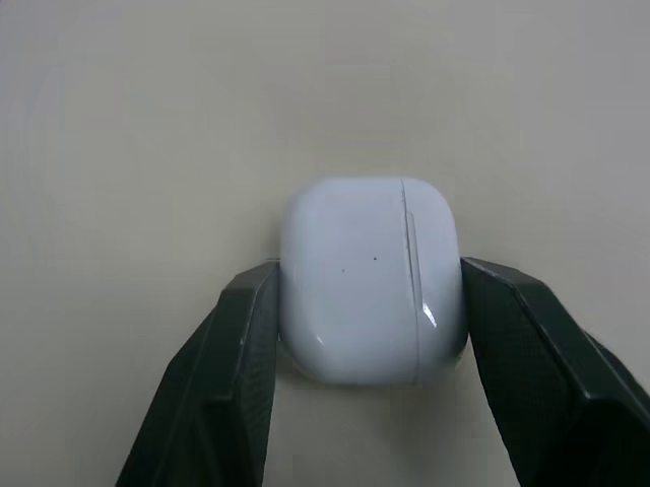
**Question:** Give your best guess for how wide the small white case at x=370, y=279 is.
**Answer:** Approximately 4 centimetres.

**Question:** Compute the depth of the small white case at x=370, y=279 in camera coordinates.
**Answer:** Approximately 9 centimetres.

